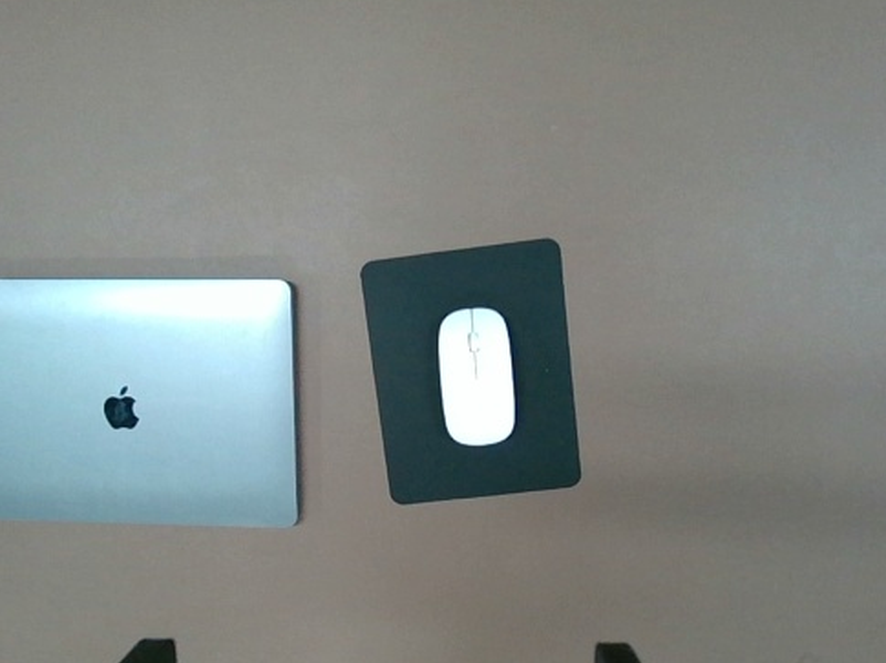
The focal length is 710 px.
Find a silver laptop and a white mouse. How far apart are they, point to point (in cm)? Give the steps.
Silver laptop: pixel (114, 399), depth ≈ 60.6 cm
White mouse: pixel (474, 335), depth ≈ 57.1 cm
Offset in the image plane ≈ 31.1 cm
Depth offset = 60.6 - 57.1 = 3.5 cm
Straight-line distance = √(offset in the image plane² + depth offset²) = √(31.1² + 3.5²) = 31.3 cm
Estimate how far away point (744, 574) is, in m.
0.61
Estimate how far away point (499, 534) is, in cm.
61.6
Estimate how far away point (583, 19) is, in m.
0.55
